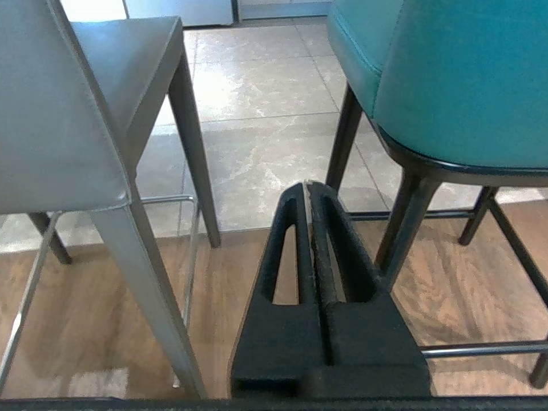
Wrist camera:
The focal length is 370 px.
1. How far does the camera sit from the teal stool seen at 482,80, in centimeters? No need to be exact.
27 cm
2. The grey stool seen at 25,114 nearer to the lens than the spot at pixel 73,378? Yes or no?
Yes
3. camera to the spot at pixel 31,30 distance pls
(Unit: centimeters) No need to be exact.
22 cm
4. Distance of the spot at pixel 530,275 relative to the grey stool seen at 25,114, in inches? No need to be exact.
32 in
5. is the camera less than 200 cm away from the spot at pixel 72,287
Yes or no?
Yes
